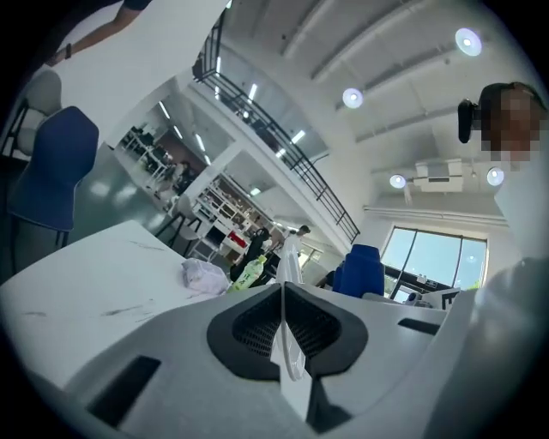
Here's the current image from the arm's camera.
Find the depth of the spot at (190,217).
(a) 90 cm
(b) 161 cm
(b)
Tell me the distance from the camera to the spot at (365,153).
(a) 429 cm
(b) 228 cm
(a)
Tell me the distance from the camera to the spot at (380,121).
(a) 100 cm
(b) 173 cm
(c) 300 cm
(c)
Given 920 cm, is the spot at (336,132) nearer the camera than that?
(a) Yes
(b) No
(a)
